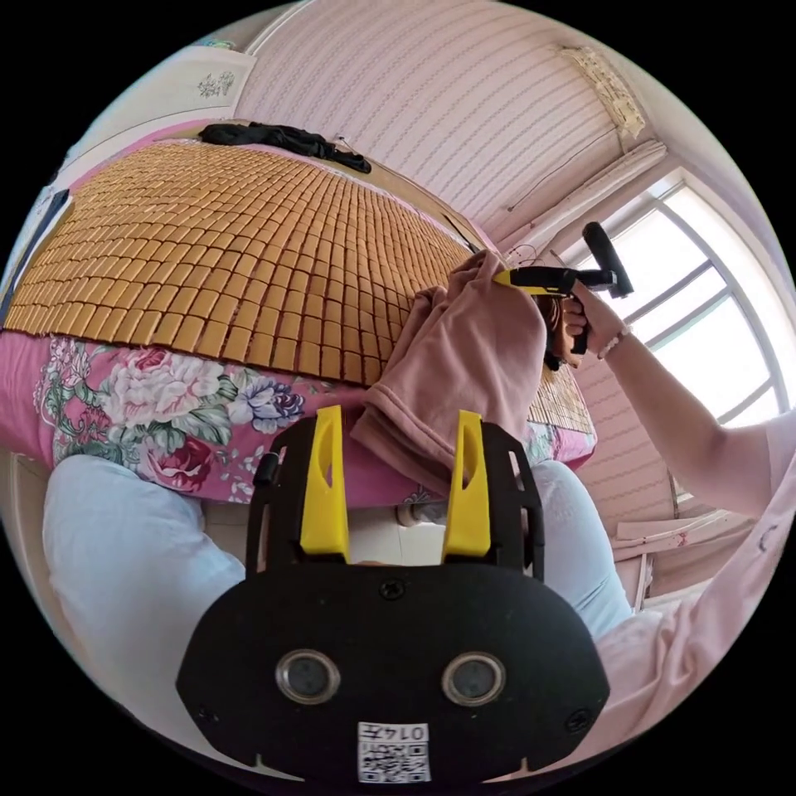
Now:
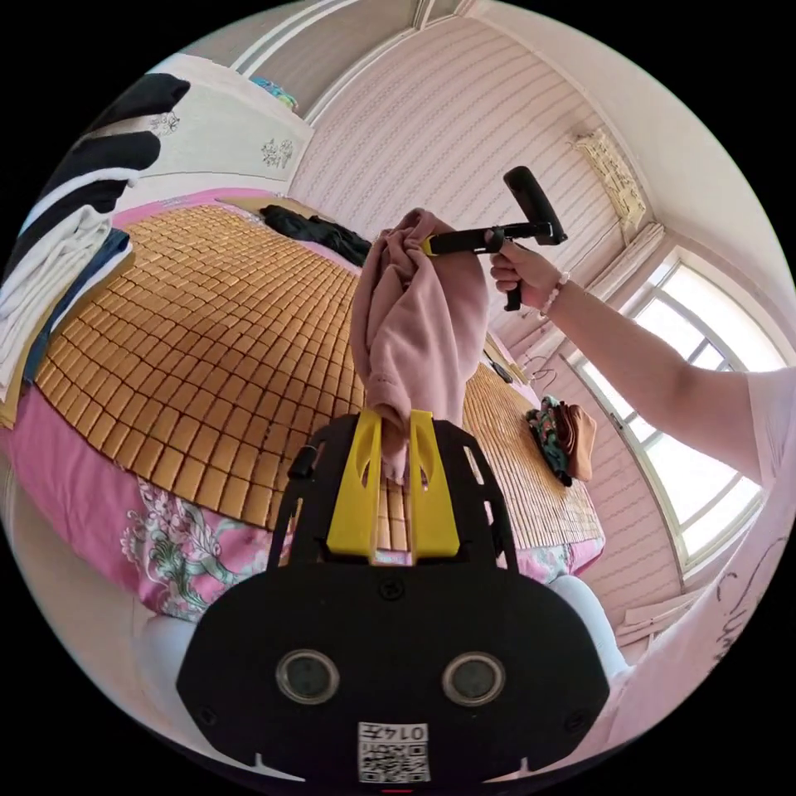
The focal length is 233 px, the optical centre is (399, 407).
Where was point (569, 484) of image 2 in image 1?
[555, 368]
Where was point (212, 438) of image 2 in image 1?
[111, 285]
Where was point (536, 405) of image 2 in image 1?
hidden
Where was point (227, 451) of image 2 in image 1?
[120, 291]
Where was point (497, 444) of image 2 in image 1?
hidden
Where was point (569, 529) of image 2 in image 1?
[554, 411]
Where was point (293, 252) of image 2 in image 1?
[228, 152]
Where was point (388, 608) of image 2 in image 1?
on the gripper
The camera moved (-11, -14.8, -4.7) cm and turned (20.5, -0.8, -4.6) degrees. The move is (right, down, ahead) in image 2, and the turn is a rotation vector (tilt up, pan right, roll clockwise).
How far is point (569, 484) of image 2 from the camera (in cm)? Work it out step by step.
Match in image 1: (555, 368)
Lens distortion: too large to triangulate
Estimated depth ~ 80.0 cm
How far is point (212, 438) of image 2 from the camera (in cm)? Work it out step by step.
Match in image 1: (111, 285)
Lens distortion: too large to triangulate
Estimated depth ~ 20.2 cm
